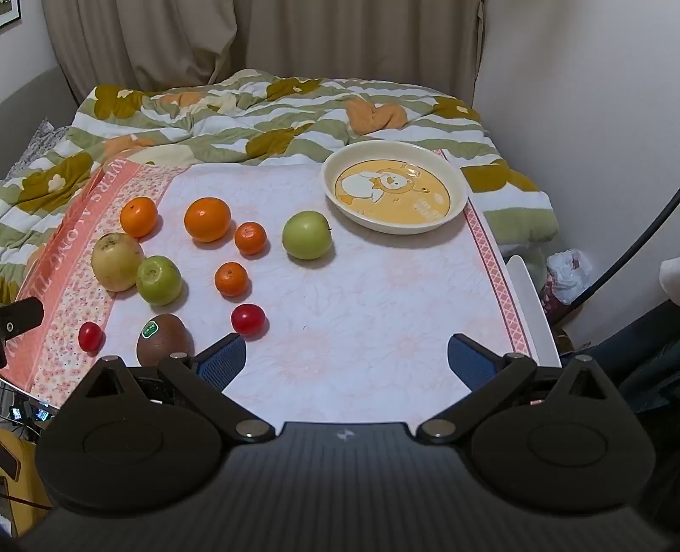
depth reading for the kiwi at (164, 345): 24 centimeters
est. distance the spot at (444, 204) to the kiwi at (164, 345): 38 centimeters
camera depth of the spot at (86, 227): 39 centimeters
front-most of the spot at (335, 188), the spot at (354, 446): the spot at (354, 446)
measured depth of the spot at (222, 408): 6 centimeters
viewer distance to the spot at (444, 204): 42 centimeters
sensor-to-spot at (266, 201) distance: 42 centimeters
lens-to-spot at (73, 308) distance: 30 centimeters
